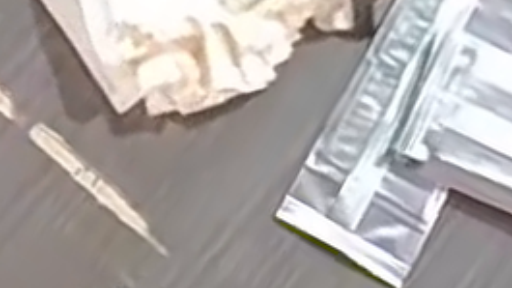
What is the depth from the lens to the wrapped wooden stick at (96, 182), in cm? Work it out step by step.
Opposite edges: (30, 126), (168, 253)
Actual span across the view ≈ 6.3 cm
Apparent span = sqrt((168 - 30)^2 + (253 - 126)^2) = 188 px
Focal length ≈ 1190 px
Depth = focal length * actual span / apparent span = 1190 * 6.3 / 188 = 39.9 cm
